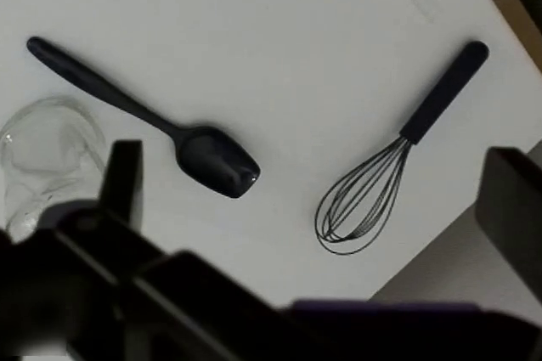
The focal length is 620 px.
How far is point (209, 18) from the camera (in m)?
0.527
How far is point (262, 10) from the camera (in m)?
0.540
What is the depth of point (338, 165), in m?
0.664
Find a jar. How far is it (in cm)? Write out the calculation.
Pixel: (50, 152)
Opposite edges: (4, 183), (100, 130)
Apparent size = √((100 - 4)² + (183 - 130)²) = 110 px
Physical size ≈ 8.6 cm
Depth = focal length × physical size / apparent size = 620 × 8.6 / 110 = 48.5 cm
